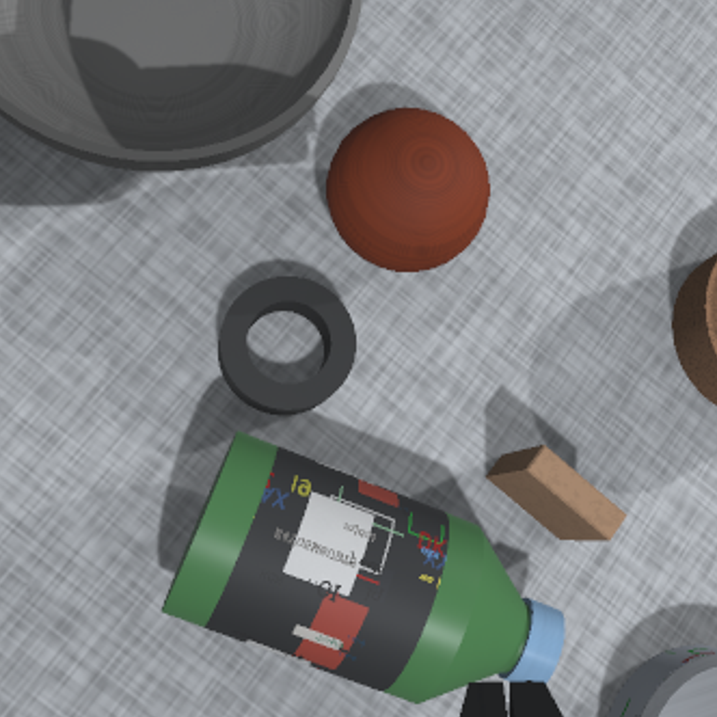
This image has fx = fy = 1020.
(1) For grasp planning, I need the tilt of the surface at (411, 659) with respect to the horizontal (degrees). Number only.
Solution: 35
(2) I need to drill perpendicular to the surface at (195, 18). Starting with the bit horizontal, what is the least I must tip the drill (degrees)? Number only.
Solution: 90
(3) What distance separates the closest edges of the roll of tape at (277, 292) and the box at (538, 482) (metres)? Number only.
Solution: 0.07
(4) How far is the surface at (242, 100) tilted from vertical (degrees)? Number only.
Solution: 59
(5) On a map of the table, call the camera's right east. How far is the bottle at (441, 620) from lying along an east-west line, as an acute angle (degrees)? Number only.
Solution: 21
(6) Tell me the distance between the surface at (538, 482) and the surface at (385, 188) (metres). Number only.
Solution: 0.12
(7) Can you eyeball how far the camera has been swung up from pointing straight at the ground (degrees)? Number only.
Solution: 14
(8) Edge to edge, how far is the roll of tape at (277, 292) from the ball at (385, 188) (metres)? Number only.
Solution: 0.02
